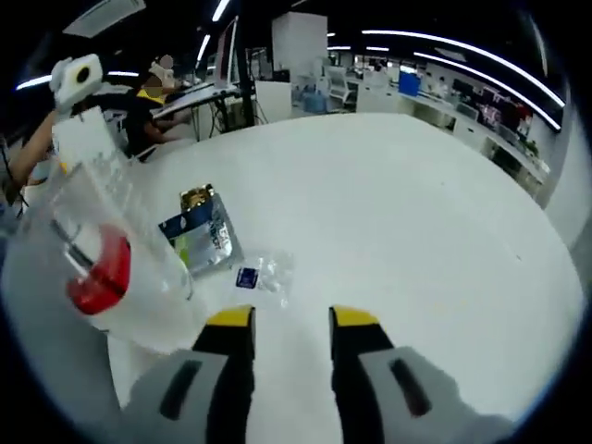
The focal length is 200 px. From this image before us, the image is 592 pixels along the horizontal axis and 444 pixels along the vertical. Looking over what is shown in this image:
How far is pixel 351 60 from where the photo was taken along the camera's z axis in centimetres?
350.5

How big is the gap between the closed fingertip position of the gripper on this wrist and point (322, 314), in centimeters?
4.1

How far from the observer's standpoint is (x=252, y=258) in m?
0.20

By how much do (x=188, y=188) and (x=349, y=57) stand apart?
17.704 ft

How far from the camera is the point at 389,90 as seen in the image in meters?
1.91

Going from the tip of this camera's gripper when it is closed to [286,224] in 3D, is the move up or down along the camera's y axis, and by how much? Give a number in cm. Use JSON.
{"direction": "up", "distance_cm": 5.1}

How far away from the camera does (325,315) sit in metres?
0.15

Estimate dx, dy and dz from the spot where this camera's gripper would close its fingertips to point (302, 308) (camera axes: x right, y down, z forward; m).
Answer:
(-0.004, 0.023, 0.033)

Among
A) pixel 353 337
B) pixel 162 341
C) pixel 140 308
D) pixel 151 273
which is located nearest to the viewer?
pixel 353 337

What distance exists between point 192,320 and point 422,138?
2.376 feet

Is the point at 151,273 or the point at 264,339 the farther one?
the point at 151,273

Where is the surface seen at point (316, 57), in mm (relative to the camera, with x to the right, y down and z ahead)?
(449, -3256, 2849)

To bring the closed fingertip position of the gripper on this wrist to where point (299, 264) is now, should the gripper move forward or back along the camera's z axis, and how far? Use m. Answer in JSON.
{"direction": "forward", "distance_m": 0.067}

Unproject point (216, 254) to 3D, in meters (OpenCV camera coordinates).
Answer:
(-0.086, 0.038, 0.203)

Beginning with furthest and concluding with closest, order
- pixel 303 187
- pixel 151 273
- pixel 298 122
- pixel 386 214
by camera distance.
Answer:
pixel 298 122
pixel 303 187
pixel 386 214
pixel 151 273

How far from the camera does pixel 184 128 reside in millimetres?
1332

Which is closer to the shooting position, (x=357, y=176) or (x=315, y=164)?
(x=357, y=176)

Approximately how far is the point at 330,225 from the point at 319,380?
0.17m

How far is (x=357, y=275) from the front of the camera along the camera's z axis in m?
0.18

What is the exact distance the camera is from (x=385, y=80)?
2012 mm

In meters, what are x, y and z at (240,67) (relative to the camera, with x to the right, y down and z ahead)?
(-0.186, -0.529, 0.494)

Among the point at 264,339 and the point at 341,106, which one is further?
the point at 341,106

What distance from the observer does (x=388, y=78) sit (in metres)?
1.98

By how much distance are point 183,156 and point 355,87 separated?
3.07 metres

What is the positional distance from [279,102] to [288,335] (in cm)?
211.2

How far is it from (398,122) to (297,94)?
352.4 cm

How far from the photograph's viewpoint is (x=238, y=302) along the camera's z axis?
16.4cm
